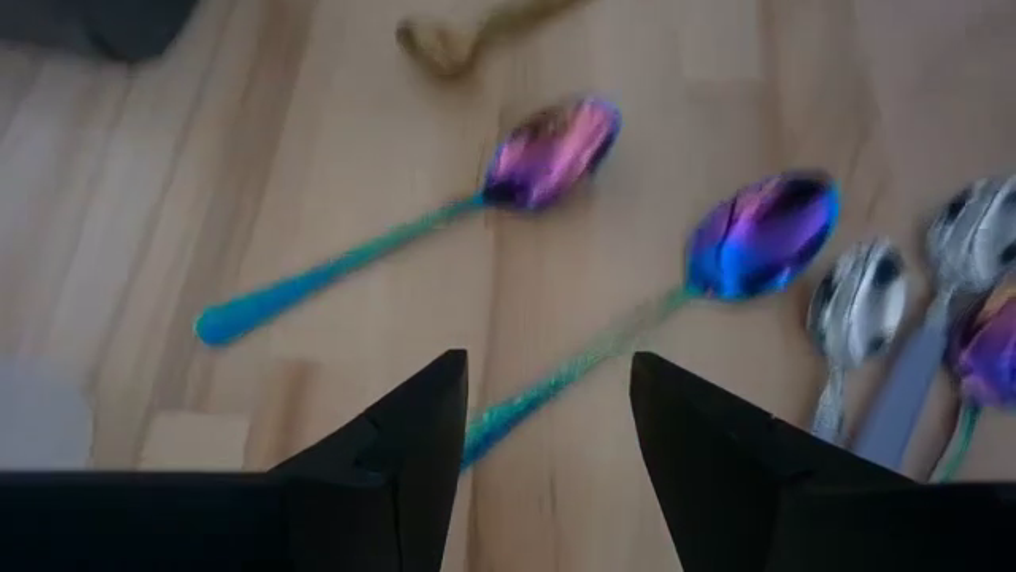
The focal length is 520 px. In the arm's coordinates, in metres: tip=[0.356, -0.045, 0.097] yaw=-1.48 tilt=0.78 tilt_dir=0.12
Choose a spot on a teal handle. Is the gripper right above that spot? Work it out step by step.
Teal handle: pixel (546, 382)
Spot straight below the gripper: (545, 446)
Gap right in the image ≈ 0.000 m
Gap up in the image ≈ 0.025 m
Image right, in the arm's axes = (cos(yaw), sin(yaw)) = (cos(-1.48), sin(-1.48)) = (0.091, -0.996)
Image up, in the arm's axes = (-sin(yaw), cos(yaw)) = (0.996, 0.091)
Move = gap right · image right + gap up · image up = 0.000 · (0.091, -0.996) + 0.025 · (0.996, 0.091) = (0.025, 0.002) m
New position = tip + move = (0.356, -0.045) + (0.025, 0.002) = (0.381, -0.043) m
Distance to move = √(0.025² + 0.002²) = 0.025 m
Lined up (within 0.02 m)? 0.025 ≥ 0.02, so no
